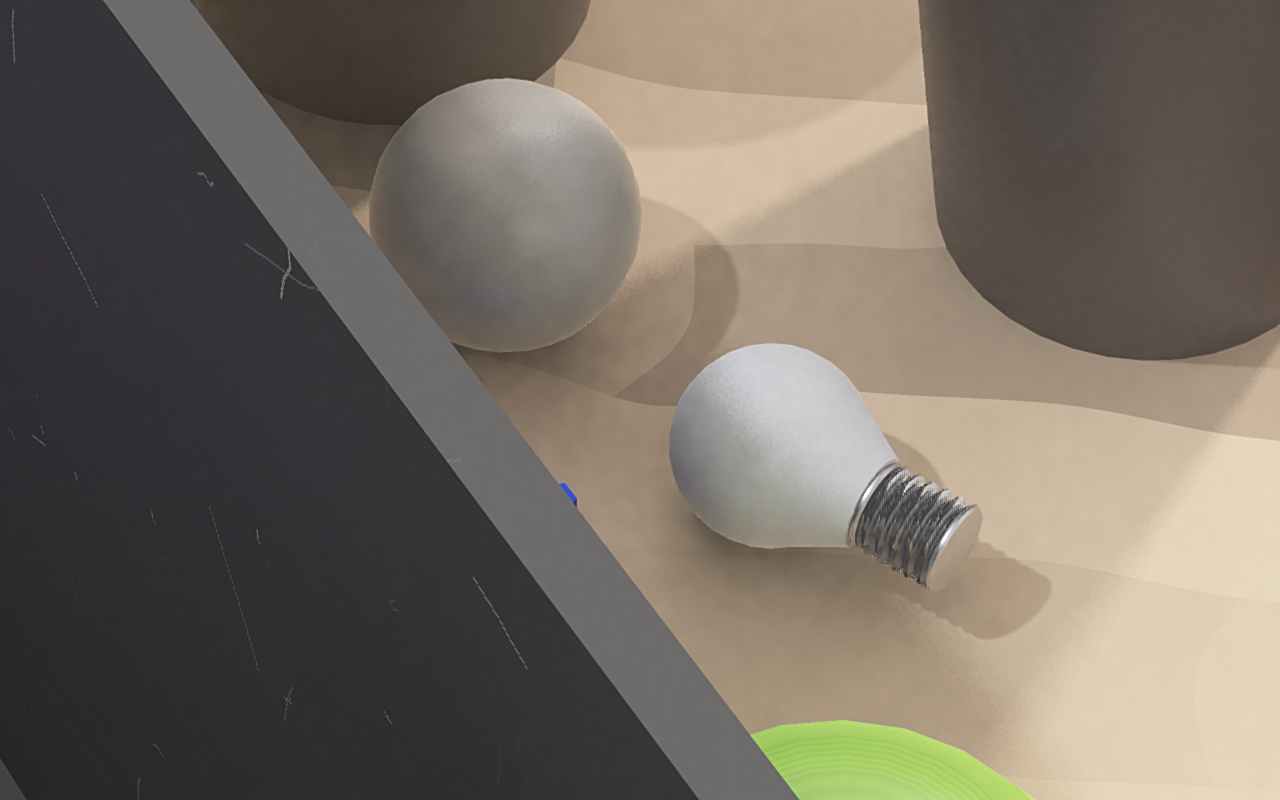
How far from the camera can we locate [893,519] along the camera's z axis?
1.860 feet

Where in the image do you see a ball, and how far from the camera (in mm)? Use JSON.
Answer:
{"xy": [507, 213], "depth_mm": 578}

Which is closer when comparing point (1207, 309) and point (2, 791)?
point (2, 791)

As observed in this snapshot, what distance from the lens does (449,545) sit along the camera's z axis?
329 millimetres

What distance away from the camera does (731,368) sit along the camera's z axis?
0.572 metres

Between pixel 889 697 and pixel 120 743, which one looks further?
pixel 889 697

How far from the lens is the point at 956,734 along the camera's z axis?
0.567 meters

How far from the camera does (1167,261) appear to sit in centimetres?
58.5

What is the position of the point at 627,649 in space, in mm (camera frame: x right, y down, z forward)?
(-1, 19, 309)

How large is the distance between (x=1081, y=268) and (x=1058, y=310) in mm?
13

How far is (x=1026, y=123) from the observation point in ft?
1.868

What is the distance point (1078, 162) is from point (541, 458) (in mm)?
90

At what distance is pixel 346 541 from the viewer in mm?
356

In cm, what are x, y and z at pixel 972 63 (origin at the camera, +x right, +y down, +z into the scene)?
(4.6, -4.7, 57.0)

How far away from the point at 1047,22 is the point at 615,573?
0.249 m

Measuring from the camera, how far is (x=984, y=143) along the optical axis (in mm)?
582

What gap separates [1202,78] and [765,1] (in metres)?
0.121

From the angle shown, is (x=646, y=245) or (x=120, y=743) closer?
(x=120, y=743)
